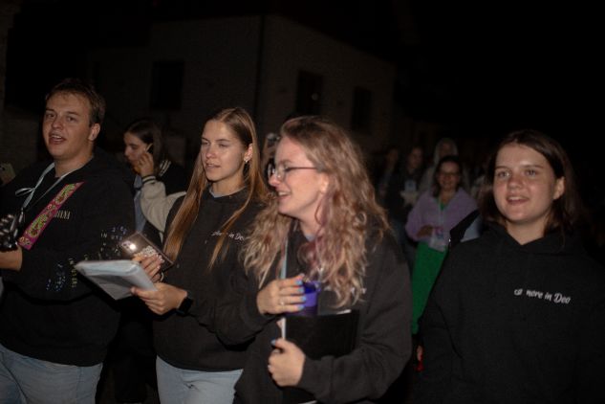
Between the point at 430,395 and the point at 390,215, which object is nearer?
the point at 430,395

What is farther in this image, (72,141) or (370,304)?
(72,141)

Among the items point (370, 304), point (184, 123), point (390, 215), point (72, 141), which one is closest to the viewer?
point (370, 304)

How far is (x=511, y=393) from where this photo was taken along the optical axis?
221 centimetres

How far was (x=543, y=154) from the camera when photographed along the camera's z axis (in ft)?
8.03

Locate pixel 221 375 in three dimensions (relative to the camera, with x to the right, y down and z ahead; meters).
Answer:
(-0.46, 0.98, 2.65)

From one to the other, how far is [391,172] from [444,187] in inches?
126

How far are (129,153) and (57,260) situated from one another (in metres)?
2.34

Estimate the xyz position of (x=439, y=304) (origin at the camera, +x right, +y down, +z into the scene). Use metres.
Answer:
(0.74, 0.55, 2.53)

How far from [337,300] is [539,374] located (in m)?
1.05

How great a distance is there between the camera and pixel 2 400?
2.73 m

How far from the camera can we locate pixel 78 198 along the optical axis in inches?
106

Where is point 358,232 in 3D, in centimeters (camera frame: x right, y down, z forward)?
(25, 13, 208)

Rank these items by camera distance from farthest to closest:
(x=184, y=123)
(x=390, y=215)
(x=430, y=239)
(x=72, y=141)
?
(x=184, y=123), (x=390, y=215), (x=430, y=239), (x=72, y=141)

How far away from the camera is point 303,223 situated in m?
2.22

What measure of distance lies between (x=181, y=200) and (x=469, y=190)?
5901 mm

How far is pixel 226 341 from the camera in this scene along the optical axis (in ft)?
7.38

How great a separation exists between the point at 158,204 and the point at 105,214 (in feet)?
4.78

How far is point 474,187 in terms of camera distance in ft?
24.5

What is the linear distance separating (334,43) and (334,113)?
2.63 metres

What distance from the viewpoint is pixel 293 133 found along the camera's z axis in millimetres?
2133

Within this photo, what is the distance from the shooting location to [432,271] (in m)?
6.07

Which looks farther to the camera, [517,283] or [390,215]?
[390,215]
